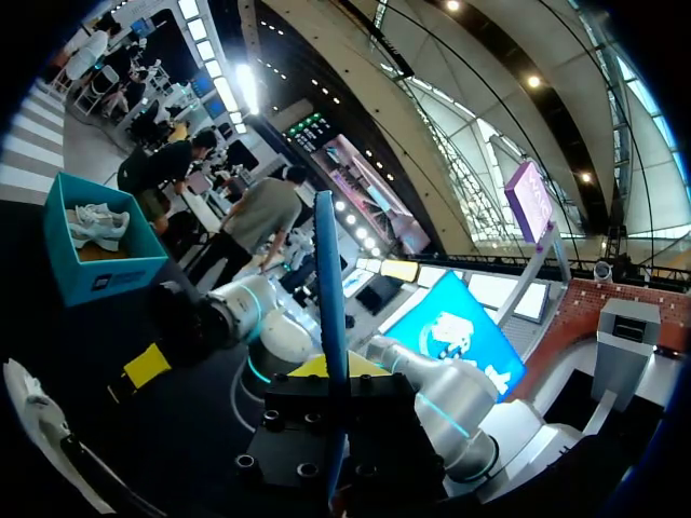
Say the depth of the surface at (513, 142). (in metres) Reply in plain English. The surface at (513, 142) lies at roughly 3.101 metres from the camera.
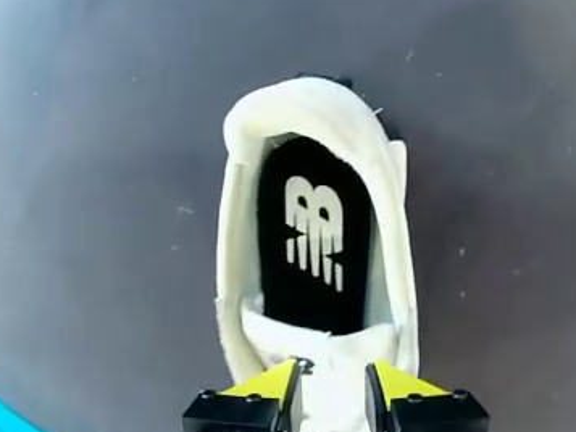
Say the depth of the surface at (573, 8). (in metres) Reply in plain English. The surface at (573, 8) lies at roughly 0.165 metres from the camera.
